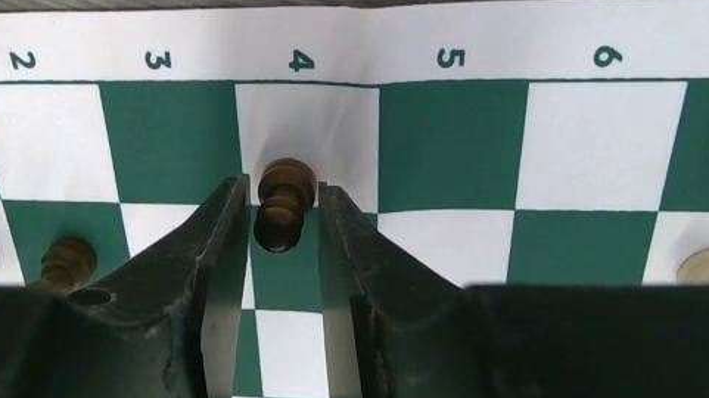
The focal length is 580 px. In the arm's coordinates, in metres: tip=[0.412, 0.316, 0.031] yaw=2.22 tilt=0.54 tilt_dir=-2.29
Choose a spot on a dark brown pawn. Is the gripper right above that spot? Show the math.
Dark brown pawn: at (286, 184)
Going straight down, the gripper lands at: (280, 195)
Gap right in the image ≈ 0.002 m
Gap up in the image ≈ 0.002 m
Image right, in the arm's axes = (cos(yaw), sin(yaw)) = (cos(2.22), sin(2.22)) = (-0.605, 0.797)
Image up, in the arm's axes = (-sin(yaw), cos(yaw)) = (-0.797, -0.605)
Move = gap right × image right + gap up × image up = 0.002 × (-0.605, 0.797) + 0.002 × (-0.797, -0.605) = (-0.003, 0.000) m
Goal = tip + move = (0.412, 0.316) + (-0.003, 0.000) = (0.409, 0.316) m
Distance to move = √((-0.003)² + 0.000²) = 0.003 m
Lined up (within 0.02 m)? 0.003 < 0.02, so yes
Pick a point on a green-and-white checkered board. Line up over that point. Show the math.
Green-and-white checkered board: at (519, 140)
Going straight down, the gripper lands at: (280, 195)
Gap right in the image ≈ 0.060 m
Gap up in the image ≈ 0.015 m
Image right, in the arm's axes = (cos(yaw), sin(yaw)) = (cos(2.22), sin(2.22)) = (-0.605, 0.797)
Image up, in the arm's axes = (-sin(yaw), cos(yaw)) = (-0.797, -0.605)
Move = gap right × image right + gap up × image up = 0.060 × (-0.605, 0.797) + 0.015 × (-0.797, -0.605) = (-0.048, 0.039) m
Goal = tip + move = (0.412, 0.316) + (-0.048, 0.039) = (0.364, 0.355) m
Distance to move = √((-0.048)² + 0.039²) = 0.062 m
Lined up already (within 0.02 m)? 0.062 ≥ 0.02, so no
